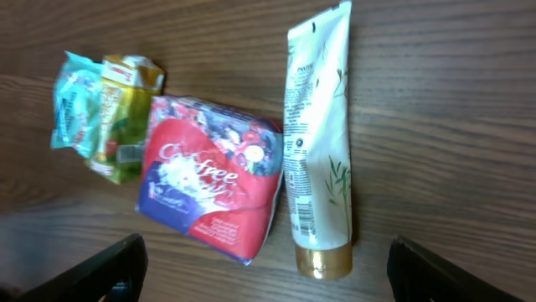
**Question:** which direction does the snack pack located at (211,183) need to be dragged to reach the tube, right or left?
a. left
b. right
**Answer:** b

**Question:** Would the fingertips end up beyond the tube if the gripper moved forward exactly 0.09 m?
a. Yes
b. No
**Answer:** b

